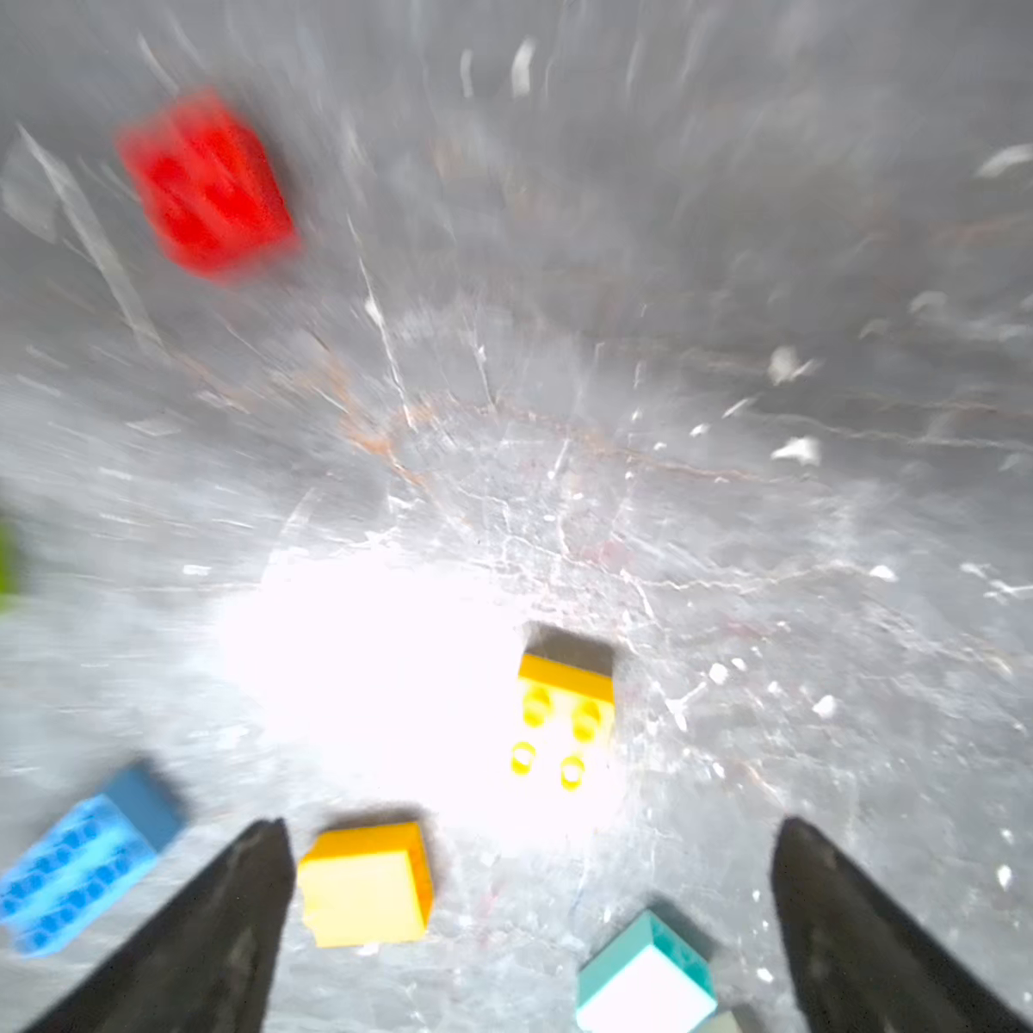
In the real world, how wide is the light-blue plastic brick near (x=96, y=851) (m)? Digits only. 0.032
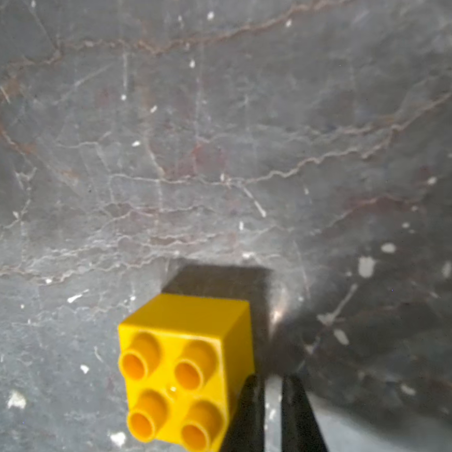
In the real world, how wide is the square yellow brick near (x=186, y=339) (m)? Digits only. 0.035
